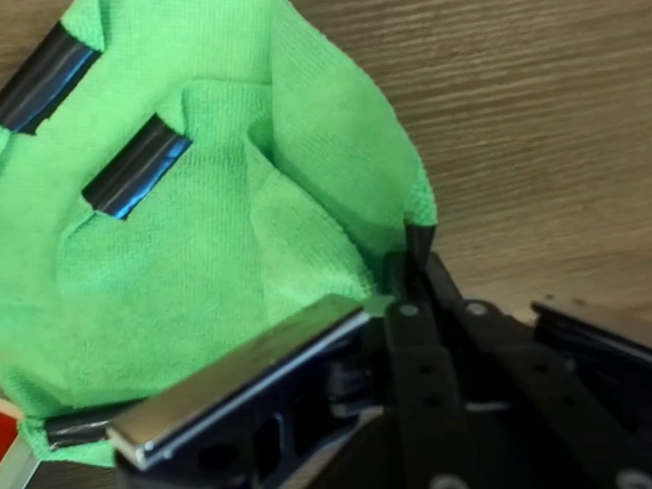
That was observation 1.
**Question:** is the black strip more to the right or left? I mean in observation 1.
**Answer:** Left

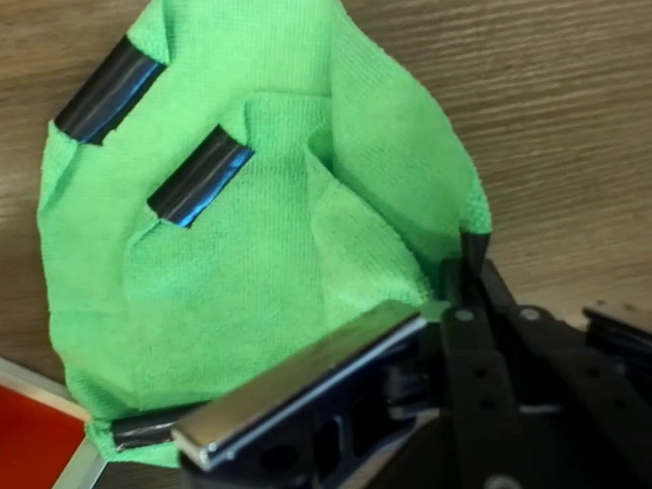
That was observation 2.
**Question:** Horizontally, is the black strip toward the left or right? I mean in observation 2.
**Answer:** Left

